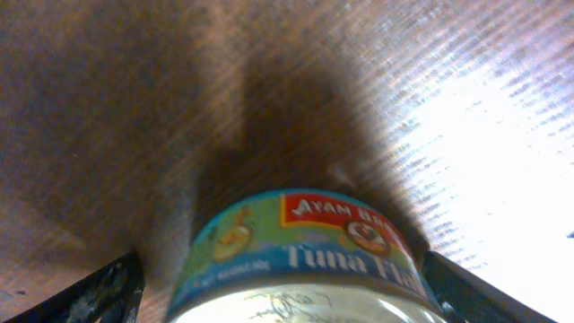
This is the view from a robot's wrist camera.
<question>I need to know whether the can at pixel (300, 258) is less than 0.72 inches from the hand's fingertips. True or false?</question>
<answer>False</answer>
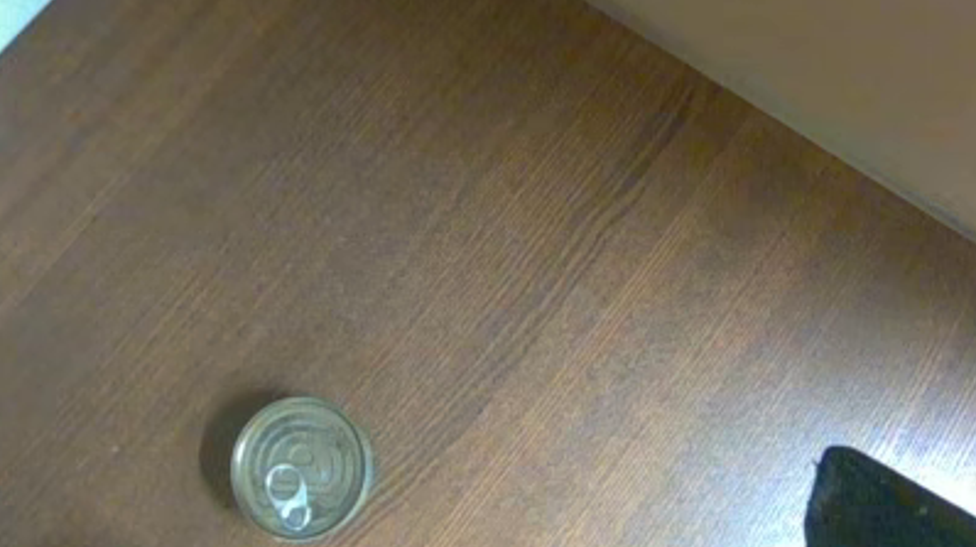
<question>I need to know whether the small tin can at pixel (302, 462) is less than 20 inches from the hand's fingertips. True or false?</question>
<answer>True</answer>
